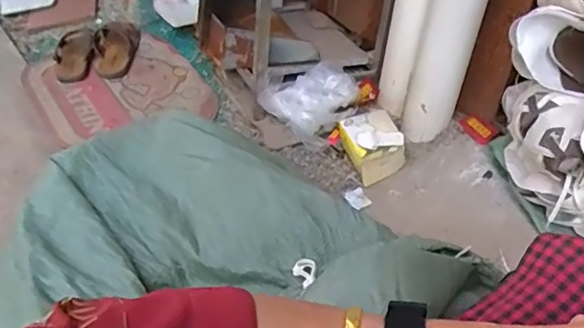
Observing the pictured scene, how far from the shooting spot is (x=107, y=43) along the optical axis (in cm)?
152.3

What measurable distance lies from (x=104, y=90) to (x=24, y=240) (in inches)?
26.73

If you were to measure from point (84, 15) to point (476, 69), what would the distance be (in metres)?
1.182

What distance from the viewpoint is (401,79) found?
123.8 centimetres

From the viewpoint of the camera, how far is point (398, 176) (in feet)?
3.833

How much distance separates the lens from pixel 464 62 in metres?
1.120

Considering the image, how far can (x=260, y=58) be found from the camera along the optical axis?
3.965ft

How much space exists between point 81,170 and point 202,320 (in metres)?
0.697

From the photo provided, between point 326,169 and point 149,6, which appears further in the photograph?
point 149,6

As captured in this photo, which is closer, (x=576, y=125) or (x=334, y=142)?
(x=576, y=125)

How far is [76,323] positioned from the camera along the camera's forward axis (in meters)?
0.288

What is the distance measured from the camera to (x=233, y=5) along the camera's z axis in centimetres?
140.4

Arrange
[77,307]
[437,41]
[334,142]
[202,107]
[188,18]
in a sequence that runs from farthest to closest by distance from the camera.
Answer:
[188,18] → [202,107] → [334,142] → [437,41] → [77,307]

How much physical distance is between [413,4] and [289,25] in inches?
16.61

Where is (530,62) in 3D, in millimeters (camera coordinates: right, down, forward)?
(372, -158, 815)

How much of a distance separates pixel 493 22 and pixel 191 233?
0.714 metres

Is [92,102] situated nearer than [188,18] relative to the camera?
Yes

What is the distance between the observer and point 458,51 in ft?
3.608

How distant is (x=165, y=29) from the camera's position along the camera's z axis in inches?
62.64

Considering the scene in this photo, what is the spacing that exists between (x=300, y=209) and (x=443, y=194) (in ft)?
1.329

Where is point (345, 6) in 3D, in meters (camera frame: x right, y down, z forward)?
(0.163, -0.474, 1.621)

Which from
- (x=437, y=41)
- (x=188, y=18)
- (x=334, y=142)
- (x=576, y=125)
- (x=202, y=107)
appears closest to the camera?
(x=576, y=125)

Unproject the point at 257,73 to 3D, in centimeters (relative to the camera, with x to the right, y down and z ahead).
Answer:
(-7.5, -20.9, 126.0)
